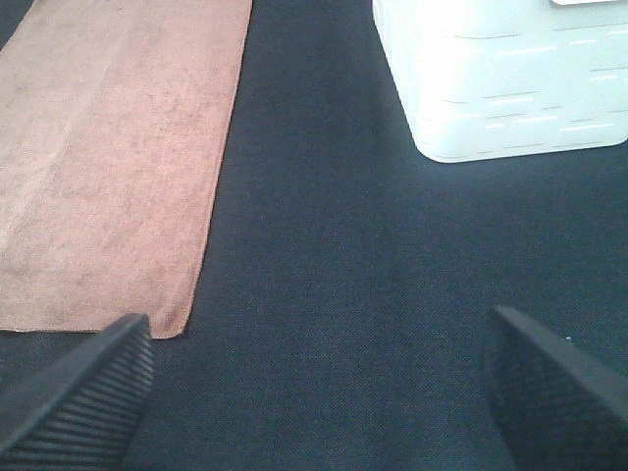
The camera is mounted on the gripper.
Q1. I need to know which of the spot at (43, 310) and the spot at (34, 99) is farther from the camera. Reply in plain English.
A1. As for the spot at (43, 310) and the spot at (34, 99), the farther away is the spot at (34, 99).

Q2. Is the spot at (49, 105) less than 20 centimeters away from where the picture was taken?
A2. Nope.

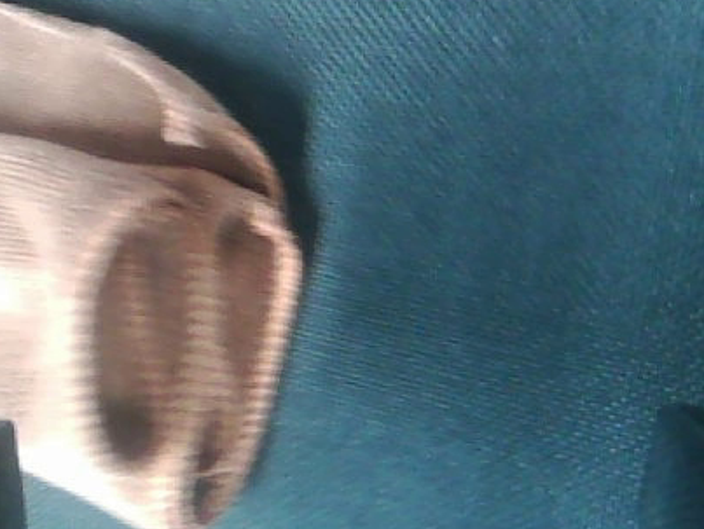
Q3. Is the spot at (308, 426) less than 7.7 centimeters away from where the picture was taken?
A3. Nope.

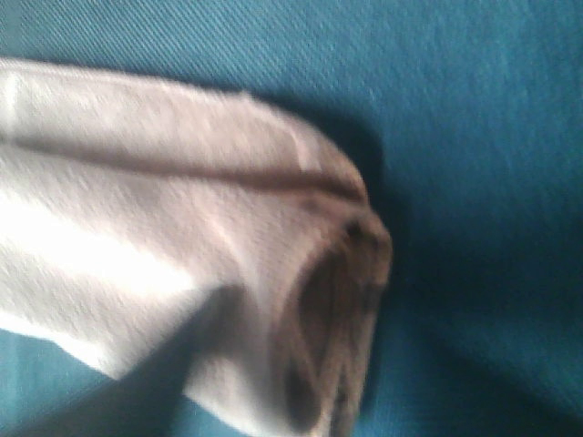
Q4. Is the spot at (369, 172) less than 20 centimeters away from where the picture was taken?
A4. Yep.

